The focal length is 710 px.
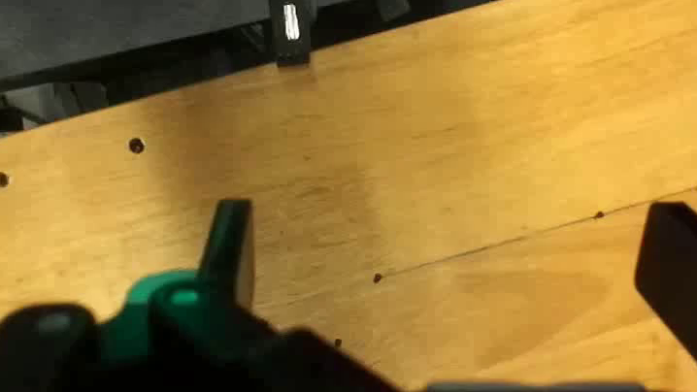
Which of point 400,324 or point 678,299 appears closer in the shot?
point 678,299

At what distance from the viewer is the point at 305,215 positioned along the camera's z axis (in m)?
0.439

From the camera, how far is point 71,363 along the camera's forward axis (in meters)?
0.096

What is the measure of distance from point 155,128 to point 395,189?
0.151 m

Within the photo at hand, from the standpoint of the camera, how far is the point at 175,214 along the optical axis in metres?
0.428

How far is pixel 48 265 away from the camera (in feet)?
1.385

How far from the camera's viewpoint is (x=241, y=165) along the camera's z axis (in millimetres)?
432

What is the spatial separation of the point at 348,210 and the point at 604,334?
0.608 feet

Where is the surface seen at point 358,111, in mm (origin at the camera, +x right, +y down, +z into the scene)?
(6, -52, 438)

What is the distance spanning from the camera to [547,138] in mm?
453

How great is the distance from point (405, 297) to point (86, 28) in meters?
0.259

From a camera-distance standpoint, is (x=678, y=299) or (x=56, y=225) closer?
(x=678, y=299)

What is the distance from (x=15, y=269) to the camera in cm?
42.0

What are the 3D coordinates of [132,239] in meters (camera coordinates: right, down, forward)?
(-0.131, 0.026, 0.427)

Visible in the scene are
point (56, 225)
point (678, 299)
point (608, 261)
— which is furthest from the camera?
point (608, 261)

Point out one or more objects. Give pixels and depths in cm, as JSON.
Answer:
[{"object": "dark side bench", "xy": [84, 9], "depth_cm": 43.3}]

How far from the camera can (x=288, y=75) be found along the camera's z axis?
0.432 m

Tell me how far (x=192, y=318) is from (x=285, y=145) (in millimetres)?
330
